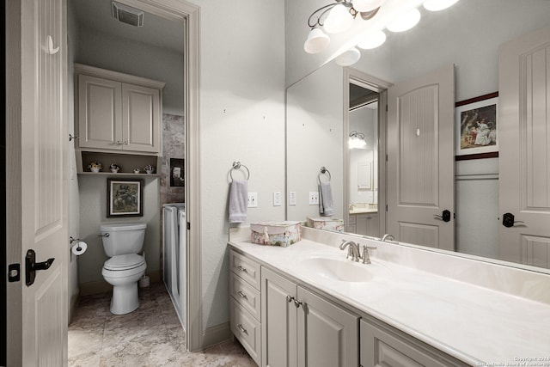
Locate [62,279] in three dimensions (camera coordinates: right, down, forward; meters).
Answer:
(-1.05, 0.48, 1.29)

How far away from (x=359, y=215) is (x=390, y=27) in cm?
105

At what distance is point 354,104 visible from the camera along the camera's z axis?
5.30 ft

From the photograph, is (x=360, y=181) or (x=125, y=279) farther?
(x=125, y=279)

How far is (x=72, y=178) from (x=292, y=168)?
1951mm

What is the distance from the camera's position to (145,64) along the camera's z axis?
306cm

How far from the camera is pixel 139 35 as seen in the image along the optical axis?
2900 mm

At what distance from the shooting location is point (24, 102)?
32.1 inches

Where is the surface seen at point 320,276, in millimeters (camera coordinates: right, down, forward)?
(204, 412, 1157)

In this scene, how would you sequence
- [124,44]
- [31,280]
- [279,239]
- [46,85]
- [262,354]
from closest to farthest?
1. [31,280]
2. [46,85]
3. [262,354]
4. [279,239]
5. [124,44]

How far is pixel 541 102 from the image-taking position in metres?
0.87

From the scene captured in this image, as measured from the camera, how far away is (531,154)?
2.95 ft

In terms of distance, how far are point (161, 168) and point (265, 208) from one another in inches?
65.0

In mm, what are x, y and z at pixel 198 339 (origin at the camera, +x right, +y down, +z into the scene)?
(-531, 1074, 1802)

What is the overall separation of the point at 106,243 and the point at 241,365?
1906 millimetres

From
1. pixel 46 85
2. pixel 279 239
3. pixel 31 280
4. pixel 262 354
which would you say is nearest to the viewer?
pixel 31 280

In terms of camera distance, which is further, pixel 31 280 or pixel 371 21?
pixel 371 21

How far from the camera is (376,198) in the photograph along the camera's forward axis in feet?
4.84

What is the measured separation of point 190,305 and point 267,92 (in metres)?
1.68

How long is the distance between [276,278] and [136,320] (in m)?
1.64

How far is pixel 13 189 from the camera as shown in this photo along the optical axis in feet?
2.59

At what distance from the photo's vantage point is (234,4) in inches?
76.8

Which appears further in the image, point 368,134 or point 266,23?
point 266,23
